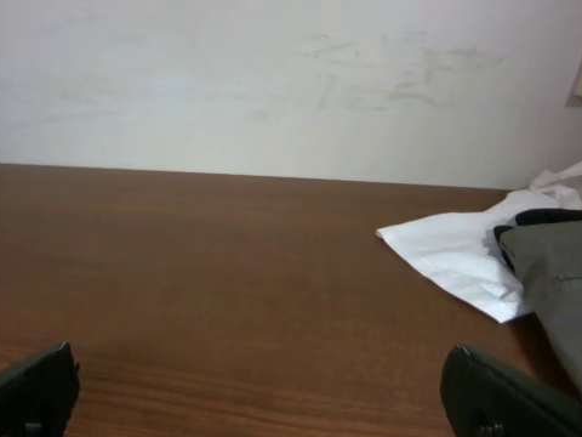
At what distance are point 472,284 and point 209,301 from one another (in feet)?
0.854

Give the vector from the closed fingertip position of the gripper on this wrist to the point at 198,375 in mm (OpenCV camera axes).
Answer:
(-64, 86, 203)

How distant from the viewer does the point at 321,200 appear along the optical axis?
571 millimetres

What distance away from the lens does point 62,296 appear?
367mm

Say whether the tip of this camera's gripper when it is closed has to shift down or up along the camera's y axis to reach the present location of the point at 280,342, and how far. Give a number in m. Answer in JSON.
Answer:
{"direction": "down", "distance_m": 0.070}

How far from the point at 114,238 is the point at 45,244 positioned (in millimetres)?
80

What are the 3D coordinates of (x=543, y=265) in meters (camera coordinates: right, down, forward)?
(0.230, 0.043, 0.377)

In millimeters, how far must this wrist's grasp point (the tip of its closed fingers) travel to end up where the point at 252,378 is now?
223

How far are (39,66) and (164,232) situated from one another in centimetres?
35.3

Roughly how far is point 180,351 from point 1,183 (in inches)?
18.90

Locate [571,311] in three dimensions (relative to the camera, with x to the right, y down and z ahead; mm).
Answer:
(222, 74, 328)

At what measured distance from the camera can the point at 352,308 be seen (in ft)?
1.223

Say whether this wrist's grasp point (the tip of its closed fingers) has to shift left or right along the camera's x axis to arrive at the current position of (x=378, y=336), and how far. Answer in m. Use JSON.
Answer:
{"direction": "right", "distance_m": 0.082}

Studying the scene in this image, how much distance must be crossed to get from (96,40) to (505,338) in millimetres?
626

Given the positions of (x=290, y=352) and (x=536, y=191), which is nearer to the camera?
(x=290, y=352)

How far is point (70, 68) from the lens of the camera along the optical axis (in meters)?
0.572

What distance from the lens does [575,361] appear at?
11.57 inches

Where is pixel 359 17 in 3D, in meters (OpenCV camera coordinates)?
(0.090, -0.268, 0.529)

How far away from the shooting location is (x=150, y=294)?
37.7cm

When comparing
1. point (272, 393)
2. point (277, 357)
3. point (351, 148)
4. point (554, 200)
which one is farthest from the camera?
point (351, 148)

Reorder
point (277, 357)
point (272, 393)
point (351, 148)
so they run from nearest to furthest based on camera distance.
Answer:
point (272, 393), point (277, 357), point (351, 148)

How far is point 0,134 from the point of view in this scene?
2.057 ft

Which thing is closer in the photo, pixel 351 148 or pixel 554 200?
pixel 554 200

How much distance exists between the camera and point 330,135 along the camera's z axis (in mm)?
607

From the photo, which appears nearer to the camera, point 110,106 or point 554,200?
point 554,200

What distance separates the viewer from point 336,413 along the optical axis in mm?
278

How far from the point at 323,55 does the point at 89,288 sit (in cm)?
42.4
